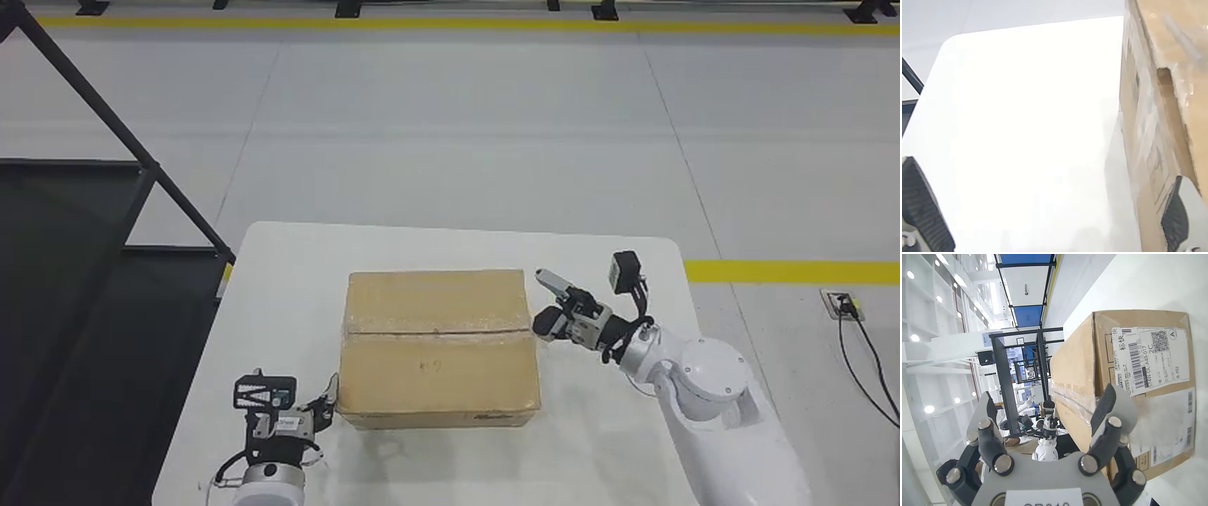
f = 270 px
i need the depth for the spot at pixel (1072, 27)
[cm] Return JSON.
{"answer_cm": 48.5}
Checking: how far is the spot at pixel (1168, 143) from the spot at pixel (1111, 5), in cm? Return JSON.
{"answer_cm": 167.9}
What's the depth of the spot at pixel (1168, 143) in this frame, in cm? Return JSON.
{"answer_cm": 14.4}
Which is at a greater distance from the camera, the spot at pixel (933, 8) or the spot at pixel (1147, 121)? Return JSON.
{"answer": "spot at pixel (933, 8)"}
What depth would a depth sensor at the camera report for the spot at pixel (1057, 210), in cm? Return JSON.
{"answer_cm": 28.7}
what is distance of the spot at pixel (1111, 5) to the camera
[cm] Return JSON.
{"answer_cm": 164.7}
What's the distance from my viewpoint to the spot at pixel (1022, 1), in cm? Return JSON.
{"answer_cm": 181.0}
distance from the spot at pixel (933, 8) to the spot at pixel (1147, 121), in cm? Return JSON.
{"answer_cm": 213.1}
